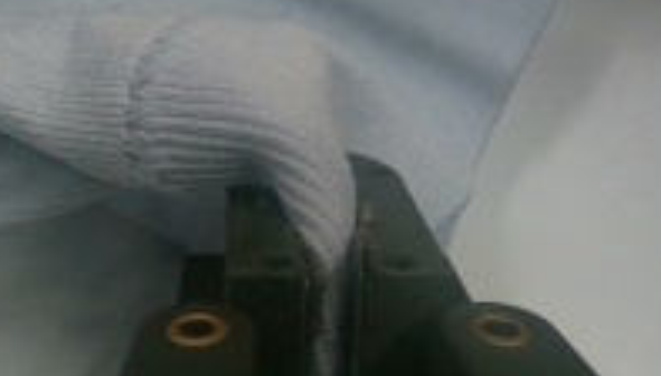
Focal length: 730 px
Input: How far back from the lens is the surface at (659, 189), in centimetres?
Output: 19.9 cm.
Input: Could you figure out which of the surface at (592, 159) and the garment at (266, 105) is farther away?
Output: The surface at (592, 159).
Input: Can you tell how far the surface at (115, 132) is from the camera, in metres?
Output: 0.100 m.
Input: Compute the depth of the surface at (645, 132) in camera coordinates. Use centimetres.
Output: 20.7 cm.
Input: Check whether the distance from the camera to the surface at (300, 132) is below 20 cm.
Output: Yep.
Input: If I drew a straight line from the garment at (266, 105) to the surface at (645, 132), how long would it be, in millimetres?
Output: 144 mm.
